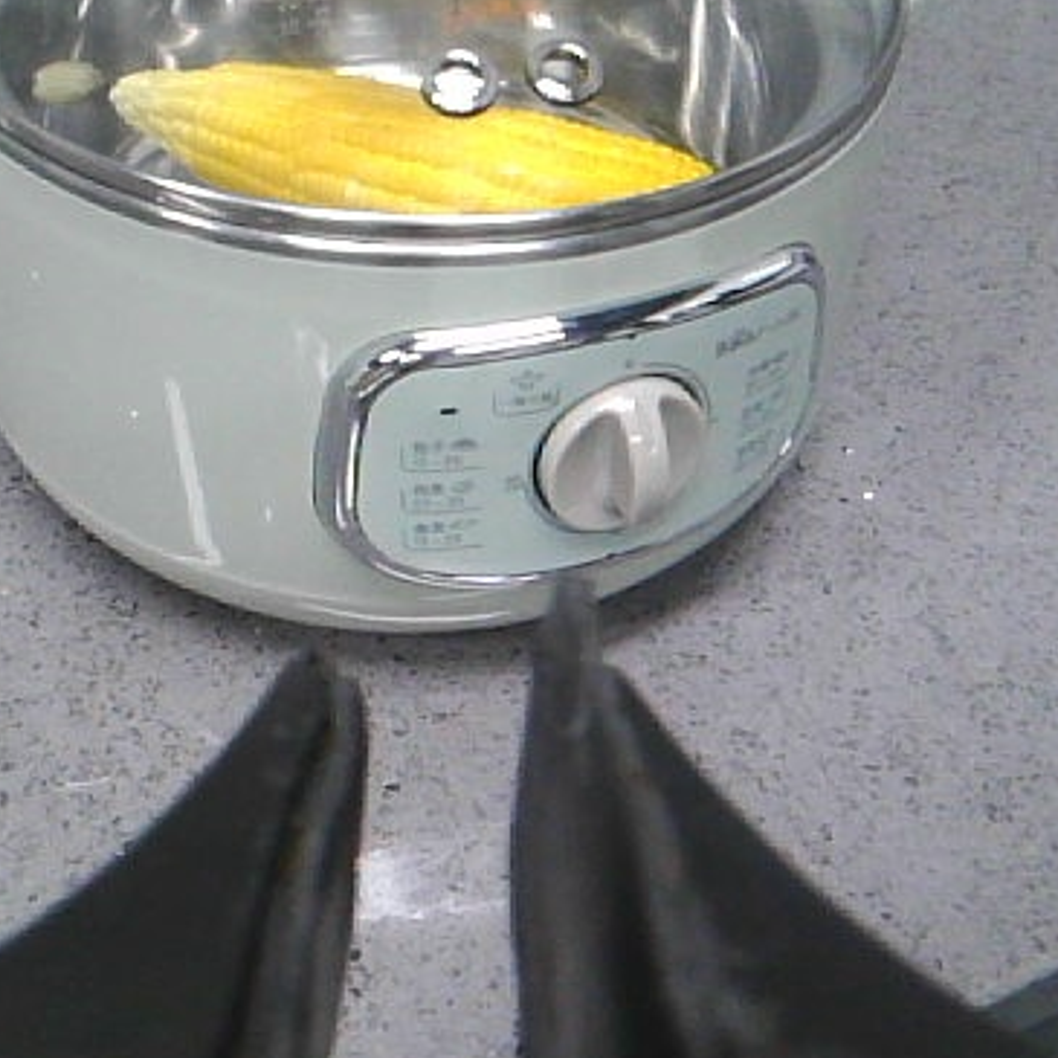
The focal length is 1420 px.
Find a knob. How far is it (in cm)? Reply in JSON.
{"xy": [621, 453], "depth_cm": 29.3}
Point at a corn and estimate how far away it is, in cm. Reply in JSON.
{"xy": [326, 137], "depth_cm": 38.0}
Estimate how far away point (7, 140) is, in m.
0.29
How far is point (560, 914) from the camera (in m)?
0.10
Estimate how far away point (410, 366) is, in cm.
28.0
